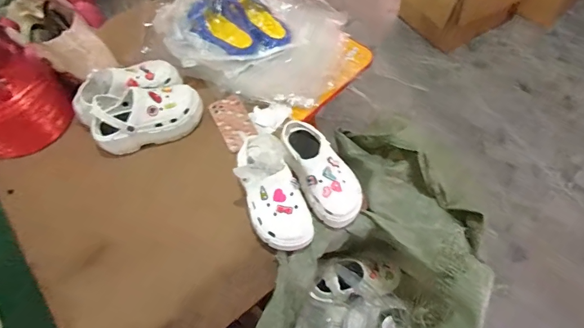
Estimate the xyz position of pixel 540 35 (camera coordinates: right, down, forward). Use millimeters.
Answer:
(1148, -592, 1710)

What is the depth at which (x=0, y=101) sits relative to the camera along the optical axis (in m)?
0.871

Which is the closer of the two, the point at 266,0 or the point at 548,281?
the point at 266,0

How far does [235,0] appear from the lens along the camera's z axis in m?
0.986

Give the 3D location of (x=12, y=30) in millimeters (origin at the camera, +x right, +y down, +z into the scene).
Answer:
(-603, -288, 862)

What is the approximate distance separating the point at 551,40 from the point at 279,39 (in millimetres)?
1452

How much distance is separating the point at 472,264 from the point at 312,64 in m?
0.623

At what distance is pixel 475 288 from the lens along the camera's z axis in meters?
0.689

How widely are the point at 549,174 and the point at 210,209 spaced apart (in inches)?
50.94

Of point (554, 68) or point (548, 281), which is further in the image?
point (554, 68)

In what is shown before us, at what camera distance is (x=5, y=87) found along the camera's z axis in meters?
0.859

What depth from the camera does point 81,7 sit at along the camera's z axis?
0.843m

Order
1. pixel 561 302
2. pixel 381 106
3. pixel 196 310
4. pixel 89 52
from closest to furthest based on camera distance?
pixel 196 310 < pixel 89 52 < pixel 561 302 < pixel 381 106

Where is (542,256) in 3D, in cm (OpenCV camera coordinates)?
(88.6, 32.6, 128.8)

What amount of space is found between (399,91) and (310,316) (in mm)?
1134

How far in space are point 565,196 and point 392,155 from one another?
80.9 centimetres

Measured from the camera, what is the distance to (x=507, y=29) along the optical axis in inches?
68.31

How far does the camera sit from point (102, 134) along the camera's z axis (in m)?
0.875

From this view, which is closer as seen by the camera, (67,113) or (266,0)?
(67,113)

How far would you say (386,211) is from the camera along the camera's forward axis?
38.31 inches

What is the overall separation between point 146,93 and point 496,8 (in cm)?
157.8

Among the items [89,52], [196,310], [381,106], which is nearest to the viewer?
[196,310]

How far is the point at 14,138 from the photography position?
35.10 inches
